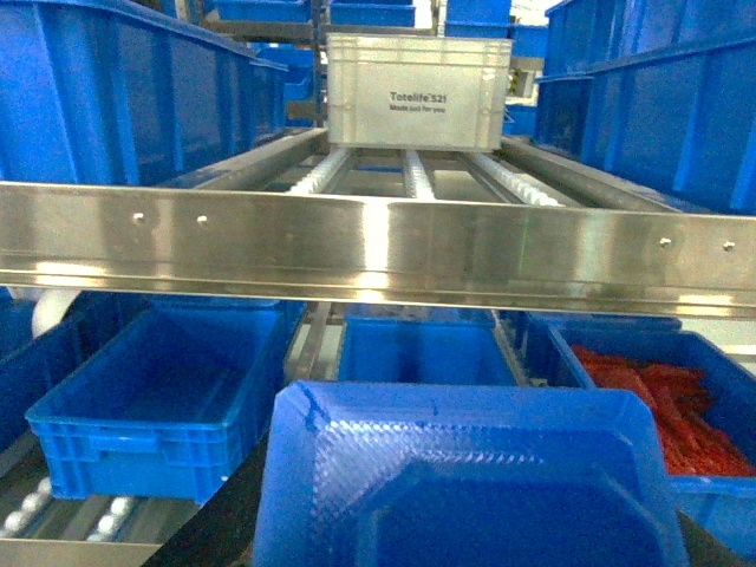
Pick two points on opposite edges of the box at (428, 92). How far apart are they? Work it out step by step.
Physical span ≈ 36.3 cm
Edges: (329, 89), (505, 96)
Apparent span = √((505 − 329)² + (96 − 89)²) = 176 px
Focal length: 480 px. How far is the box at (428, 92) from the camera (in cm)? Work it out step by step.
Depth = focal length × physical span ÷ apparent span = 480 × 36.3 ÷ 176 = 99.0 cm
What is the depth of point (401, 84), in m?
0.997
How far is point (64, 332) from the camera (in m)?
1.016
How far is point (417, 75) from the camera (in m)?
0.989
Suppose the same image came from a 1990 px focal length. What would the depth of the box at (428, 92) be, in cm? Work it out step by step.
Depth = focal length × physical span ÷ apparent span = 1990 × 36.3 ÷ 176 = 410.4 cm
